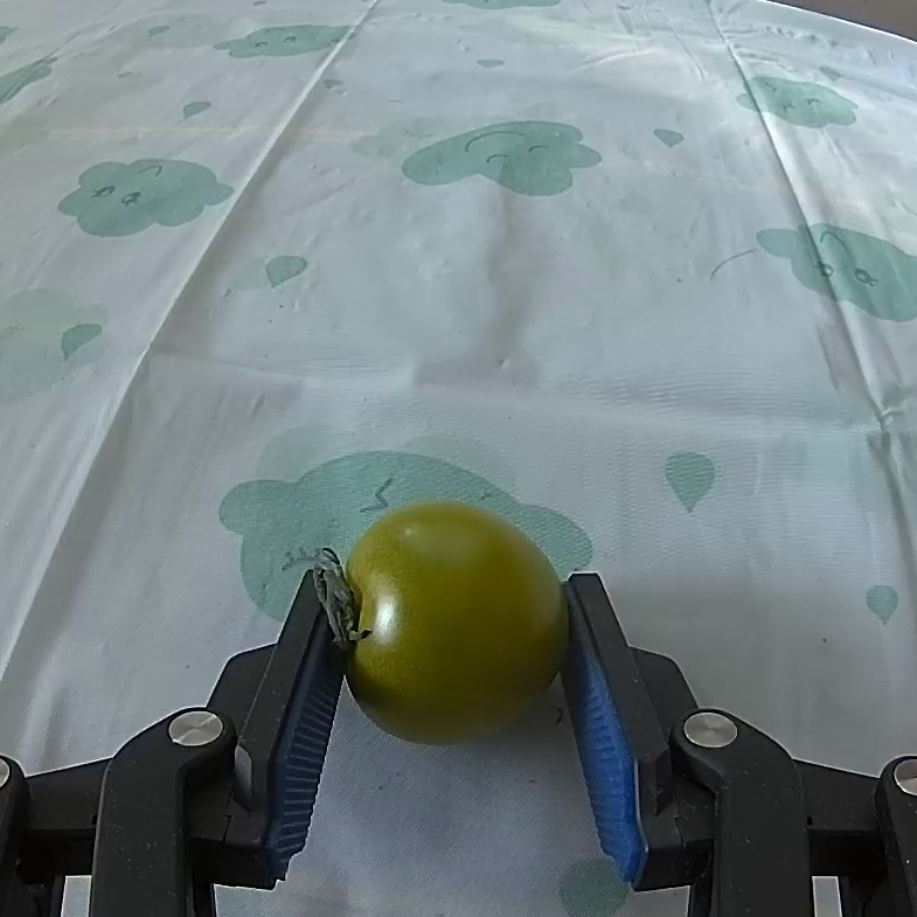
Prompt: Is the green tomato's width under 20 millimeters?
Response: no

Prompt: If I'm looking through this camera, how far away is the green tomato?
Response: about 96 millimeters

